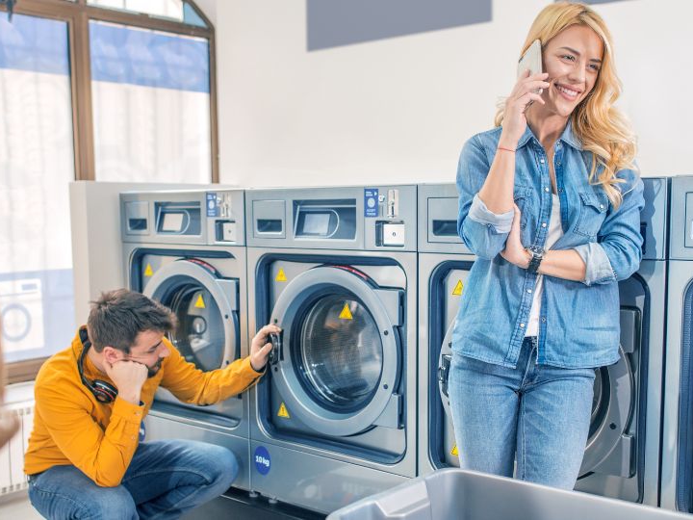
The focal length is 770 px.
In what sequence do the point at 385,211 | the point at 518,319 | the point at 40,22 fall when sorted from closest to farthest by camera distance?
the point at 518,319
the point at 385,211
the point at 40,22

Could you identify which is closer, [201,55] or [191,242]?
[191,242]

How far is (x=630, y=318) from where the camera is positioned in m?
2.17

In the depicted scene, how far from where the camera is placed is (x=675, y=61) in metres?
2.48

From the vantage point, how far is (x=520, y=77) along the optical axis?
6.04ft

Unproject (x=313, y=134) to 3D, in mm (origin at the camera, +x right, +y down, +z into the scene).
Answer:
(-152, -580, 3560)

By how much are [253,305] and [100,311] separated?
0.65 metres

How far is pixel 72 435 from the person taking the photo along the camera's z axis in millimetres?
2577

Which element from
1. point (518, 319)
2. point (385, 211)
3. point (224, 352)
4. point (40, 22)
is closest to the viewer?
point (518, 319)

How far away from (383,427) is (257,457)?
624 millimetres

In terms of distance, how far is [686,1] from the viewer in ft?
8.00

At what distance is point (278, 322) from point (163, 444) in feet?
2.10

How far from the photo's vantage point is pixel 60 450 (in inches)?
107

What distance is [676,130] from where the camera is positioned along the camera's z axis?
2.49m

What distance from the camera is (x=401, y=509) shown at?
1.05 m

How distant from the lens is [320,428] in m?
2.90

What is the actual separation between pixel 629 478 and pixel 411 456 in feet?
2.49

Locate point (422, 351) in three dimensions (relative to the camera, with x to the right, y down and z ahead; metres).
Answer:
(0.26, 0.31, 2.61)

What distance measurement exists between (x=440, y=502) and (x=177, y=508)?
2034 millimetres

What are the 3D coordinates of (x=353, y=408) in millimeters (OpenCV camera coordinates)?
(28, 559, 2887)

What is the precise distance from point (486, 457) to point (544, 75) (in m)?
0.94

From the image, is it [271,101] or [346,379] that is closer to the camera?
[346,379]

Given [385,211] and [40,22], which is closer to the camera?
[385,211]
